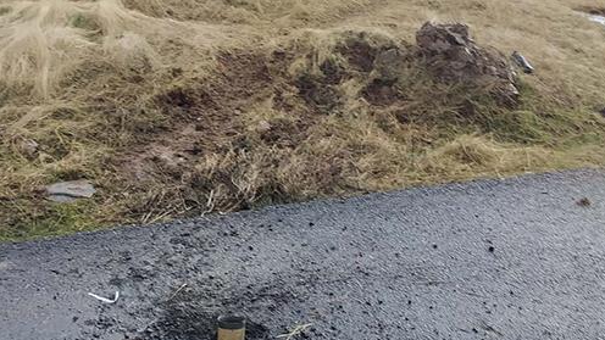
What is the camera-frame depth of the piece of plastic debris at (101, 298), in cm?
343.2
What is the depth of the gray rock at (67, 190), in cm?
446.1
